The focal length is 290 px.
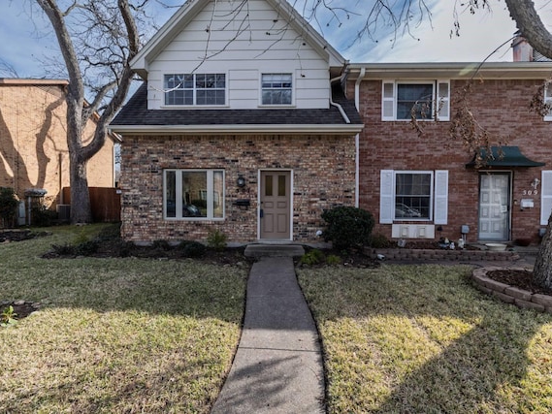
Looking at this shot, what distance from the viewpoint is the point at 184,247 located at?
7.33 metres

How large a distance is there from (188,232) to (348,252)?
4490mm

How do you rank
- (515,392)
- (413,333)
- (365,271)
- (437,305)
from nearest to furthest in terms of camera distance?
(515,392)
(413,333)
(437,305)
(365,271)

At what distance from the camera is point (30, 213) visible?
512 inches

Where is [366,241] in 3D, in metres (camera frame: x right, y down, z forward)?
(2.39, 0.93, 7.69)

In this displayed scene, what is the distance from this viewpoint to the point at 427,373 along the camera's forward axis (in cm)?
267

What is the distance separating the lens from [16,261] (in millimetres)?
6471

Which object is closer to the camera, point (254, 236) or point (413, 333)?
point (413, 333)

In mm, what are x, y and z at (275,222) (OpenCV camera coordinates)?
(-34, 447, 8275)

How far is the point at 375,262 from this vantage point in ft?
22.7

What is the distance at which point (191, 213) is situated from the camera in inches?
325

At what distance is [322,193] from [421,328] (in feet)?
16.0

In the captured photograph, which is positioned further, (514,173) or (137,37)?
(137,37)

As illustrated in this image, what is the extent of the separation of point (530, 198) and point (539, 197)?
0.98 feet

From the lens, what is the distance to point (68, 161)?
15879 mm

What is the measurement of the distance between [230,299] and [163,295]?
1.08 m

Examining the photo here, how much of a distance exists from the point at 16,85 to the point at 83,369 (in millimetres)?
16043

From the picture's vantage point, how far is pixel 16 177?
12.9 metres

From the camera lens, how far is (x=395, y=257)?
7458mm

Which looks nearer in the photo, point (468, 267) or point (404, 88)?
point (468, 267)

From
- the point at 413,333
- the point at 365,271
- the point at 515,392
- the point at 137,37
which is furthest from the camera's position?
the point at 137,37

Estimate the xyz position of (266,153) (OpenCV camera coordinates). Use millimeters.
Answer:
(-277, -1493, 8019)

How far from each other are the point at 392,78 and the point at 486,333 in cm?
739
